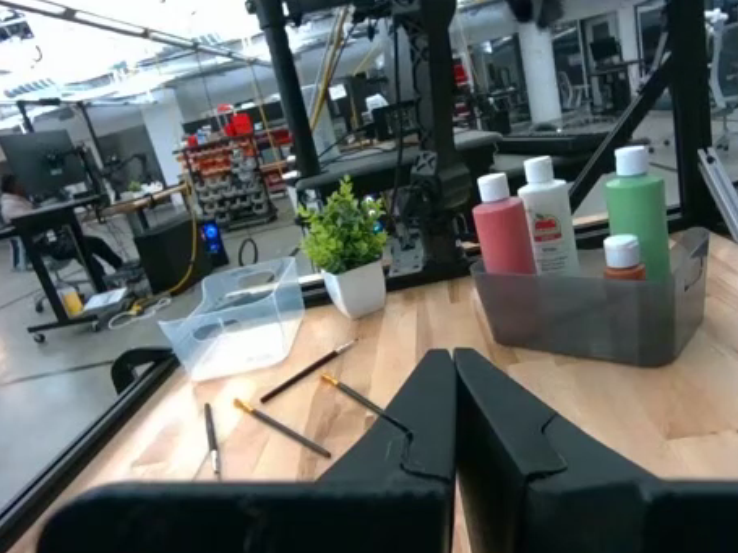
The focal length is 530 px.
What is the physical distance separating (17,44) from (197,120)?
148.7 centimetres

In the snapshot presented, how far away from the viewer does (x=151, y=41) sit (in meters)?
4.648

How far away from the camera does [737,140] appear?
3637mm

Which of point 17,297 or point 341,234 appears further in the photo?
point 17,297

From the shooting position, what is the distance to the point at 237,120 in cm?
462.1

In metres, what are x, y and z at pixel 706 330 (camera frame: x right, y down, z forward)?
(0.306, 0.049, 0.455)

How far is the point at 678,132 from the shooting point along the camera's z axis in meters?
0.684

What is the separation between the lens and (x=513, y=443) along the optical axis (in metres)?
0.065

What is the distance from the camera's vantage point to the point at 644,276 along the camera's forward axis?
0.432 metres

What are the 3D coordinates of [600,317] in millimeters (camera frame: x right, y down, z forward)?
(198, 35, 435)

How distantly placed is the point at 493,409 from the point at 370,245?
0.611 m

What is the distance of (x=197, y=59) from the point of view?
4.782 m

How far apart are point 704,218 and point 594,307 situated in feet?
1.289

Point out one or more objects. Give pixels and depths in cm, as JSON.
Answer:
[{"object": "grey bin", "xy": [591, 305], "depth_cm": 43.6}]

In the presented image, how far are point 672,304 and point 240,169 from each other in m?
4.619

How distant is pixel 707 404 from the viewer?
1.183 feet

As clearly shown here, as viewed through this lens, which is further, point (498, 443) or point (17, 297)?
point (17, 297)

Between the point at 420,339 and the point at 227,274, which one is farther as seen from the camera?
the point at 227,274
